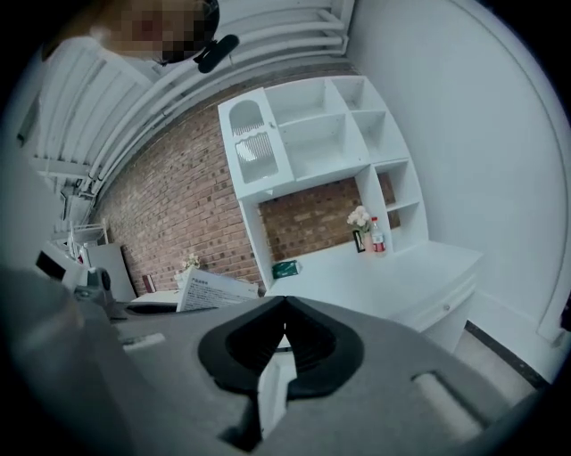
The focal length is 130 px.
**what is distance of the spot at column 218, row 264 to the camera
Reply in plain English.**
Its depth is about 102.7 cm.

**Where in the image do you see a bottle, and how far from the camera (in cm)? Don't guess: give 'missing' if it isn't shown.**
column 378, row 238, 64.1 cm

